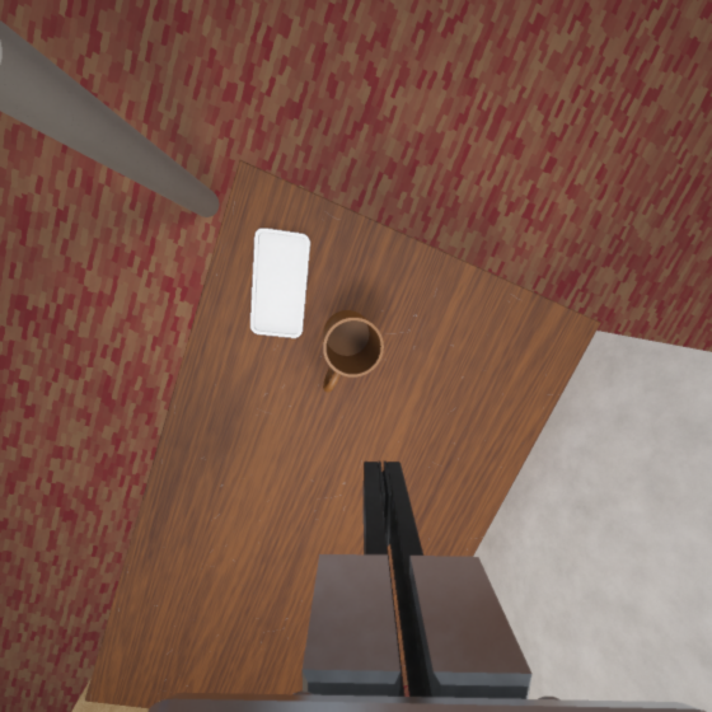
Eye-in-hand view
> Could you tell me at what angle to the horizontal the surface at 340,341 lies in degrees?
0°
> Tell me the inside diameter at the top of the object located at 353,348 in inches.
2.6 in
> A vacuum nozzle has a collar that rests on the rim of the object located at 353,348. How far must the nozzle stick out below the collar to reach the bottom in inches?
3.7 in
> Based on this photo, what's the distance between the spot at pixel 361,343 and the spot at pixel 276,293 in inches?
5.6 in
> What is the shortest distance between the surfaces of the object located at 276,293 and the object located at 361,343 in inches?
1.2 in
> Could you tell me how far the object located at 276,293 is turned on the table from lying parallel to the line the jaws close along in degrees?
83°
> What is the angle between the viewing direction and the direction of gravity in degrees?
15°
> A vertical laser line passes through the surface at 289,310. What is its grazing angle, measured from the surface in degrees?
90°
